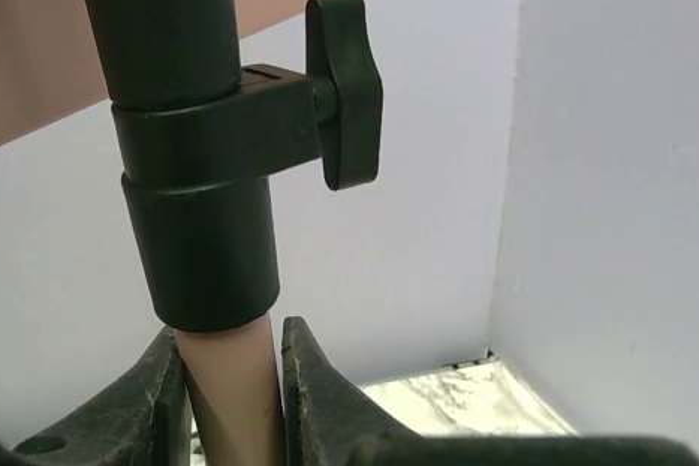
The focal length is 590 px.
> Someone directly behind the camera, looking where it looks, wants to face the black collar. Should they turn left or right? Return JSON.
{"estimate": "left"}
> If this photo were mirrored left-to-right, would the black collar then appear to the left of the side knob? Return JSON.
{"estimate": "no"}
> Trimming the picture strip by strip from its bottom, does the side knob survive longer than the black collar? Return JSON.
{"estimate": "yes"}
